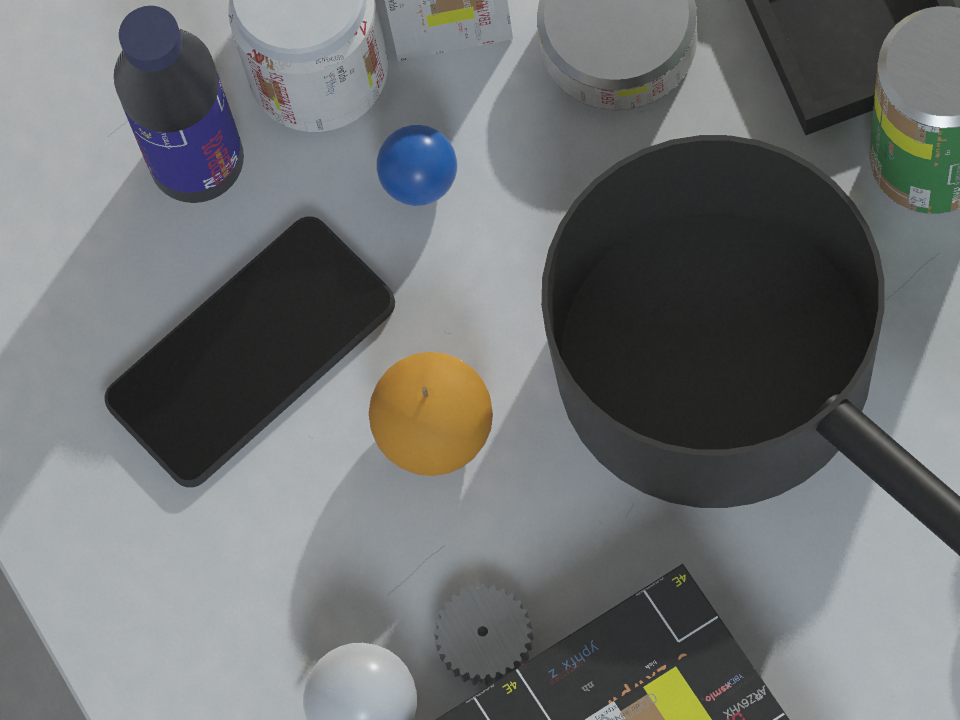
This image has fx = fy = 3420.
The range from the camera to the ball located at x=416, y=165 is 5.9 ft.
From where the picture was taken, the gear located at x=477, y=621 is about 5.7 ft away.
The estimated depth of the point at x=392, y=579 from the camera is 5.7 ft.
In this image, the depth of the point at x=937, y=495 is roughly 5.4 ft.
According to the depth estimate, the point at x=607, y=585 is 5.7 ft from the camera.
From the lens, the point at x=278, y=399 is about 5.8 ft away.
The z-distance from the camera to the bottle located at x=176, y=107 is 5.6 ft.
